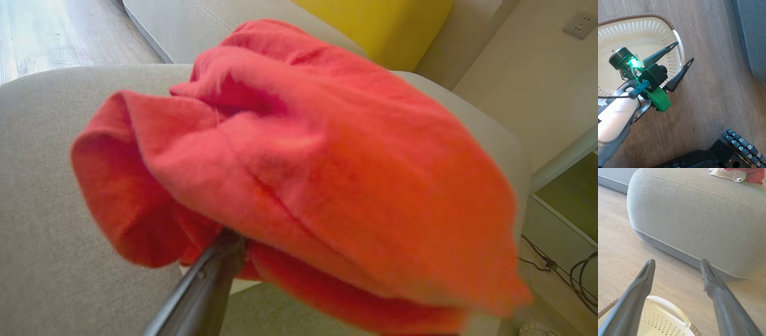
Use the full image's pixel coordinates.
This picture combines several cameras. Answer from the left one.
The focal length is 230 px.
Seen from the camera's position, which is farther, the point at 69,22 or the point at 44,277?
the point at 69,22

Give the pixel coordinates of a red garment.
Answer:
(303,163)

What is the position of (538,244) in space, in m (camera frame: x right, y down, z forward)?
(1.185, 0.378, 1.089)

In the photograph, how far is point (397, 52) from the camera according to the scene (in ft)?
2.720

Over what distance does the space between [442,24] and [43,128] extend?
3.700 feet

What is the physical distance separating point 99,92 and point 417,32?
937mm

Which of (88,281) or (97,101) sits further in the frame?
(97,101)

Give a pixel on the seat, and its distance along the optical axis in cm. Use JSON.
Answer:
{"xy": [47, 186], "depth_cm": 15.5}

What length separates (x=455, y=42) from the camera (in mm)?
863

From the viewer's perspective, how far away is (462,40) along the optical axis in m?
0.847

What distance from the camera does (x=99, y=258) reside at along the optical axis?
0.428ft

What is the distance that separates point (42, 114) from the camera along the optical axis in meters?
0.197

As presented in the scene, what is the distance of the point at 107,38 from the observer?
1002 millimetres

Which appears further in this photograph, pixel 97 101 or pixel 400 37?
pixel 400 37

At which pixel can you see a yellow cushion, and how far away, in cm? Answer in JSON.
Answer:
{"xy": [374, 23], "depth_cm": 77.8}

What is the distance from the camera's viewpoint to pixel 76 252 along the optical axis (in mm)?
131

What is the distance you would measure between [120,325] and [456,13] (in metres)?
1.183

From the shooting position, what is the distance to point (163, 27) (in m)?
0.795

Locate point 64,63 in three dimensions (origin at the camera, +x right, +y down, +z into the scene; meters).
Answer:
(-0.849, -0.378, 0.799)

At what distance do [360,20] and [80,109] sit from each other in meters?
0.867
